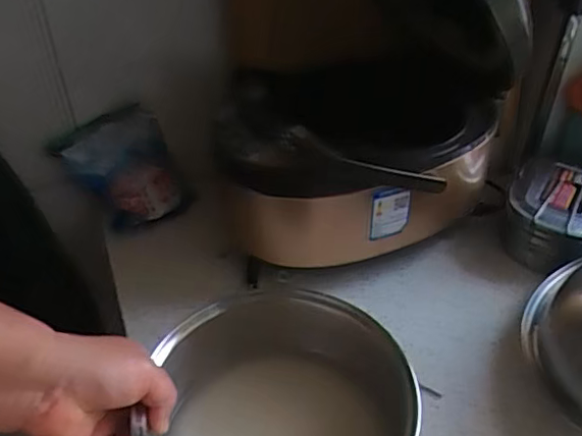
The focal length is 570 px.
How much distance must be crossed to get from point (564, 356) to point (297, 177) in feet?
1.025

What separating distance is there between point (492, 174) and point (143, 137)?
1.609 ft

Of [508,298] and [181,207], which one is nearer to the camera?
[508,298]

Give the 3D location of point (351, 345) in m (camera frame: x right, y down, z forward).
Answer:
(0.053, 0.113, 0.503)

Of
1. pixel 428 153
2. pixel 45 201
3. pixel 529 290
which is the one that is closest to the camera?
pixel 428 153

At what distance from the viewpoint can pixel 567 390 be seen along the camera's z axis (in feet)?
1.712

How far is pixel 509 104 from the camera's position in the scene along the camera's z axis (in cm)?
73.1

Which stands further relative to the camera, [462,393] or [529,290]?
[529,290]

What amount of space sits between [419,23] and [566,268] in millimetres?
372

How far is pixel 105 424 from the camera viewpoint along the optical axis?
41.6cm

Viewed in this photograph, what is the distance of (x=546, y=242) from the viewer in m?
0.666

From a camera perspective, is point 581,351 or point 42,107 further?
point 42,107

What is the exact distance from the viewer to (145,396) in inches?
16.22

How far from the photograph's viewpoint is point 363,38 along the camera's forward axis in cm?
76.5

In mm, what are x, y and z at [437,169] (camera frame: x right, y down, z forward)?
(154, -51, 591)

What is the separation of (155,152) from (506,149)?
0.484 metres

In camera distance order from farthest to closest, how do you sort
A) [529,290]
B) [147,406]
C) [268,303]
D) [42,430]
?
[529,290] → [268,303] → [147,406] → [42,430]

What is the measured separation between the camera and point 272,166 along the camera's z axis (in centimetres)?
54.4

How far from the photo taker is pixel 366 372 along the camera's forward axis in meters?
0.506

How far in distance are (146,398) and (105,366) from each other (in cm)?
4.4

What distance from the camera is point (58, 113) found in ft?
2.331

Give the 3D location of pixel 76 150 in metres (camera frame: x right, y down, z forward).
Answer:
(-0.256, -0.081, 0.699)

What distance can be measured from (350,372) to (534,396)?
0.183 m
